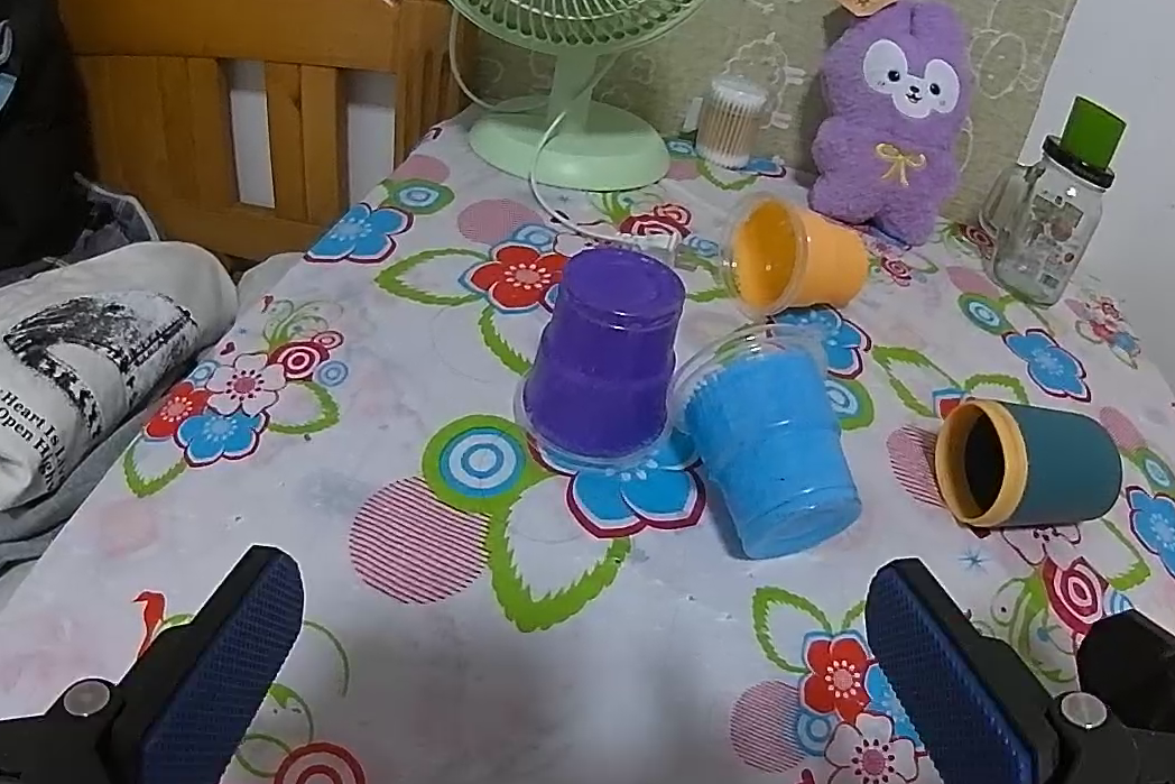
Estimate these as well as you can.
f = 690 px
Operator: An arrow drawn on the photo from the purple plush toy to the purple cup at column 604, row 360 points which way horizontally, right or left?
Robot: left
Operator: Suppose a robot labels objects in order along a horizontal pass, and the purple plush toy gets a later label than the purple cup at column 604, row 360. Did it start at the right or left?
Robot: left
Operator: Dragging both straight at the camera, does the purple cup at column 604, row 360 reach it after the cotton swab jar?
Robot: no
Operator: Reading this image like a line of Arabic text, which would you reach first, the green lid or the orange cup at column 798, row 254?
Robot: the green lid
Operator: If you numbered the green lid and the blue cup at column 770, row 444 from left to right, which would get number 1: the blue cup at column 770, row 444 or the green lid?
Robot: the blue cup
Operator: I want a half-size crop that excludes the orange cup at column 798, row 254. Which half do I discard, left or right?
Robot: right
